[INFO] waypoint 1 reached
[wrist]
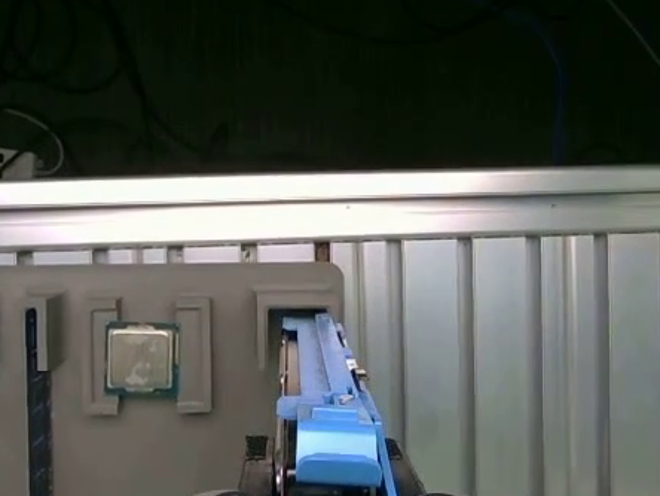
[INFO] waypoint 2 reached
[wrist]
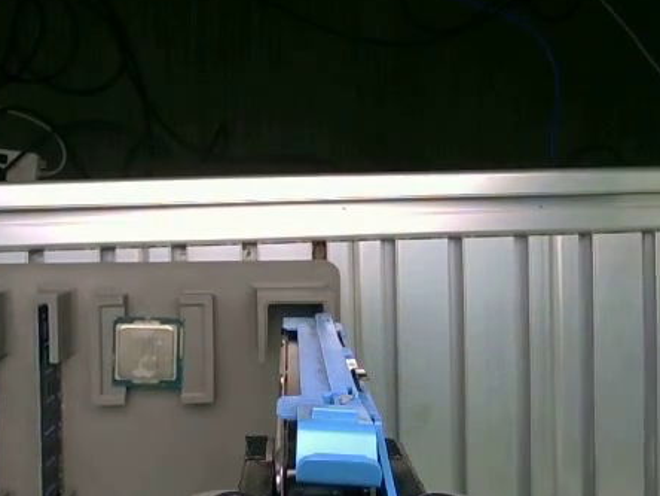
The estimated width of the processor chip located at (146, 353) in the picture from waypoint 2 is four centimetres.
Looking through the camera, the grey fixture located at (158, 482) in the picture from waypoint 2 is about thirty-three centimetres away.
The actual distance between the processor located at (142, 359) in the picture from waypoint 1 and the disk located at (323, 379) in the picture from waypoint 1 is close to fifteen centimetres.
